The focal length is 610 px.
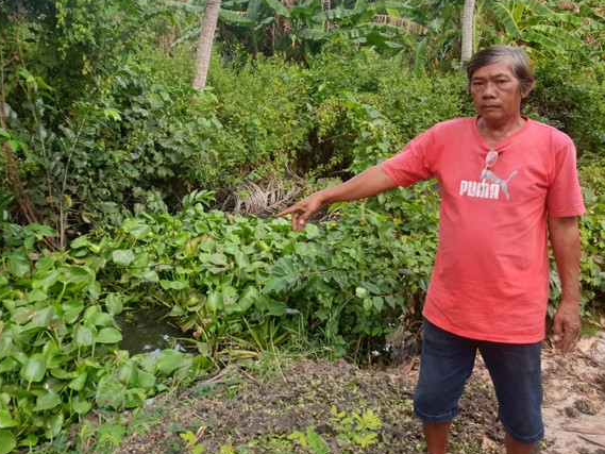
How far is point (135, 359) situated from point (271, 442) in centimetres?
117

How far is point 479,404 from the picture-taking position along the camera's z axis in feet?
9.72

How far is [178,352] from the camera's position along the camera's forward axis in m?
3.35

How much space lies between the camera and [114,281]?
438 centimetres

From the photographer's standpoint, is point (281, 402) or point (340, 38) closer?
point (281, 402)

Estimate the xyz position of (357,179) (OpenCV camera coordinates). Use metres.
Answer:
(0.21, -0.18, 2.31)

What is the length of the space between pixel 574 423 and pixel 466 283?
1385 millimetres

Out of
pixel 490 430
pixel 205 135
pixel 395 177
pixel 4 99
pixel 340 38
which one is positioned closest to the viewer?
pixel 395 177

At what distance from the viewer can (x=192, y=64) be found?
7231 millimetres

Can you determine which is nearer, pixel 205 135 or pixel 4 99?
pixel 4 99

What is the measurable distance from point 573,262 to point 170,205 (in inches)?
171

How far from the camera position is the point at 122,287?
14.4 feet

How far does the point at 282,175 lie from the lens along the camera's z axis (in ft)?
21.9

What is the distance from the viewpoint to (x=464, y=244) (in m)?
2.03

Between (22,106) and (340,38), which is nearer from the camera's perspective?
(22,106)

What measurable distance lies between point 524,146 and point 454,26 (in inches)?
417

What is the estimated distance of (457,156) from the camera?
2075 millimetres

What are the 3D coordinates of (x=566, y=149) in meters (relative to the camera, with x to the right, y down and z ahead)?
(0.82, -0.24, 1.95)

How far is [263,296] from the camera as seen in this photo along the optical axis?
3705 mm

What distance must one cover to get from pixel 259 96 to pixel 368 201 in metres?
3.32

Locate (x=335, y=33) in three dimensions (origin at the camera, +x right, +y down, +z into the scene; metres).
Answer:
(0.58, -3.43, 10.85)

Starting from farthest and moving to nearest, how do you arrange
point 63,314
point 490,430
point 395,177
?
point 63,314, point 490,430, point 395,177

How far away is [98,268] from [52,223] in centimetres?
69
